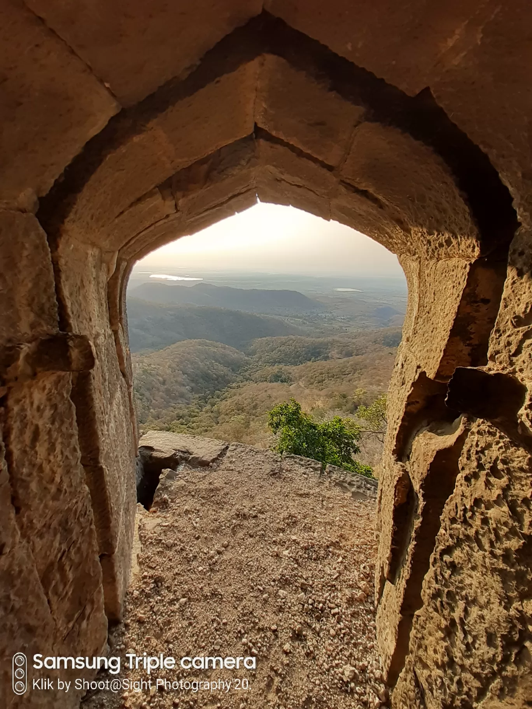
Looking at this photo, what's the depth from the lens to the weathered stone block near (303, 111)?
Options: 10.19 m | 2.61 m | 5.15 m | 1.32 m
1.32 m

